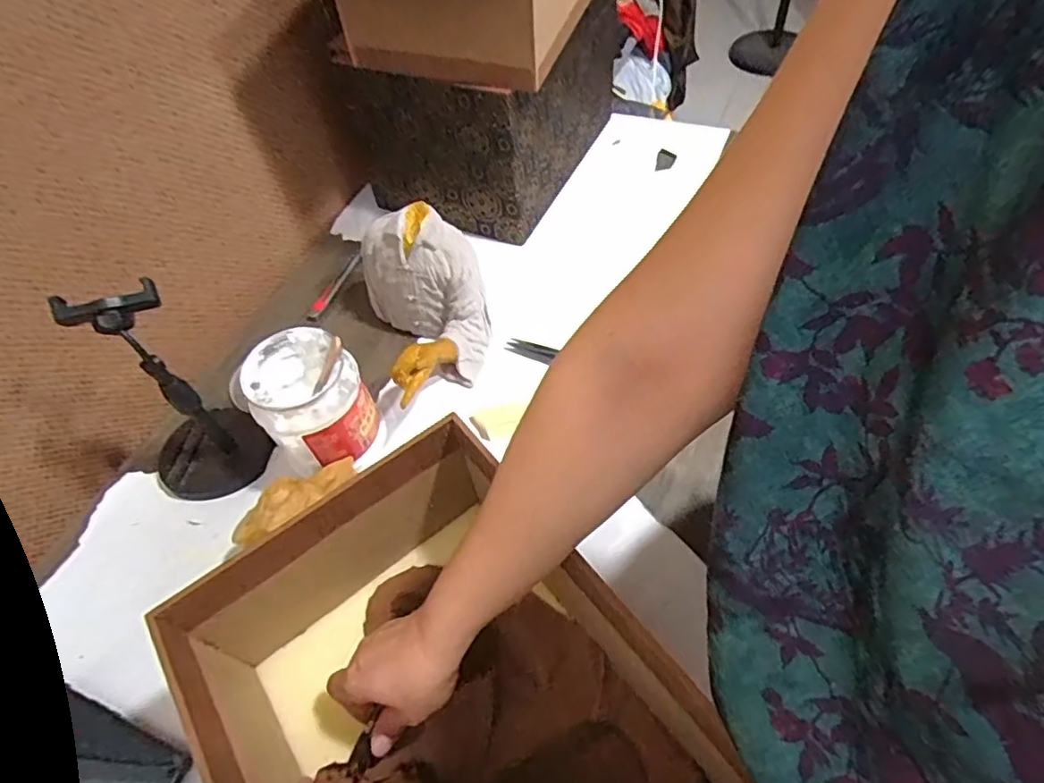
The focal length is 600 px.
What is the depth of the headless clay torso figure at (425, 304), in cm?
72.5
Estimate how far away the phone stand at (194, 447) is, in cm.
61.2
